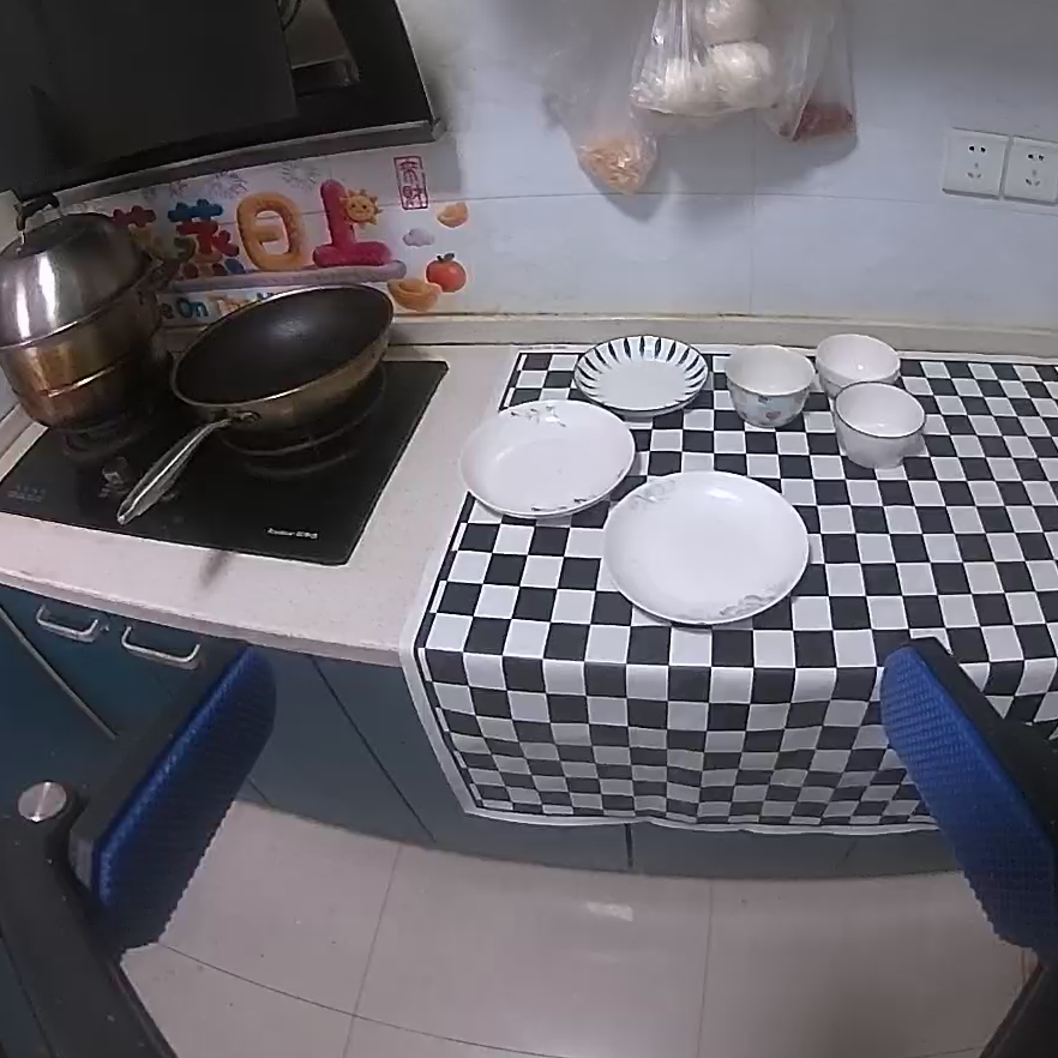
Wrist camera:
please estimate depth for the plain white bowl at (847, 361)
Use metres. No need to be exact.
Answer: 0.91 m
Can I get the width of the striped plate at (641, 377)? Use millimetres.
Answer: 183 mm
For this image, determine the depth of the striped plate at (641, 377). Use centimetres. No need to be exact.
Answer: 101 cm
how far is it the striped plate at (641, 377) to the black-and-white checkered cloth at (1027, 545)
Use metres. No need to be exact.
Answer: 0.55 m
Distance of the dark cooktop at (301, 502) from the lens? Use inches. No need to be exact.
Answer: 34 in
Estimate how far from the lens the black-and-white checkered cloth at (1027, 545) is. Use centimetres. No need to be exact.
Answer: 71 cm
